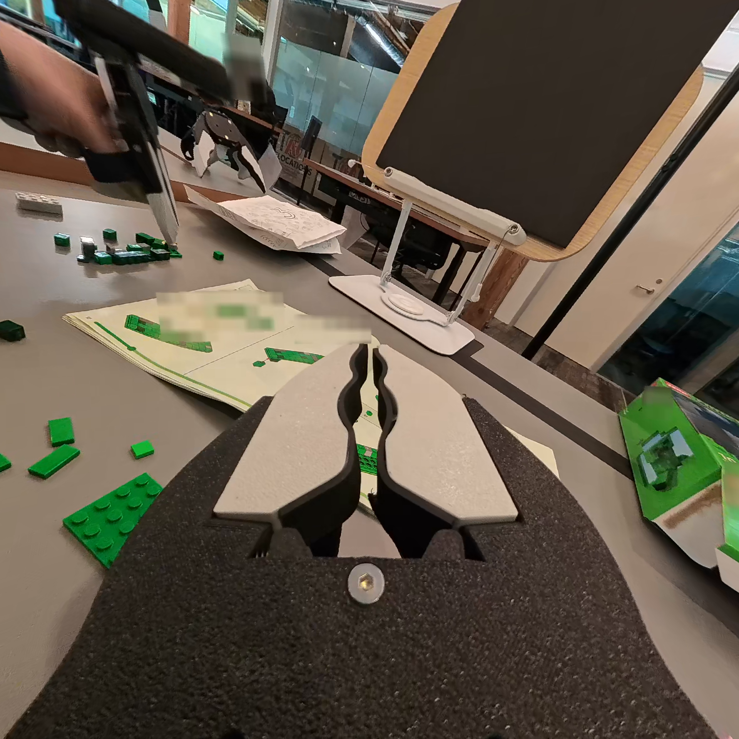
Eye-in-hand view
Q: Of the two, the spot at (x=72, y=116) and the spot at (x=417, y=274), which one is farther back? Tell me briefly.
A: The spot at (x=417, y=274) is further away.
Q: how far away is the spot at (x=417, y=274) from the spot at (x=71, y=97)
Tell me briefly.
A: Around 397 cm, point to point.
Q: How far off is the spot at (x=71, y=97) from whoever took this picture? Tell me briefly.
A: Somewhere near 24 cm.
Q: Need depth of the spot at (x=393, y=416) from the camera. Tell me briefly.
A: 9 cm, roughly.
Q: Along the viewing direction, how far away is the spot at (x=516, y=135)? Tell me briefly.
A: About 37 cm.
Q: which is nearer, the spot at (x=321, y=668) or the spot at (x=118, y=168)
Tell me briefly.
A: the spot at (x=321, y=668)
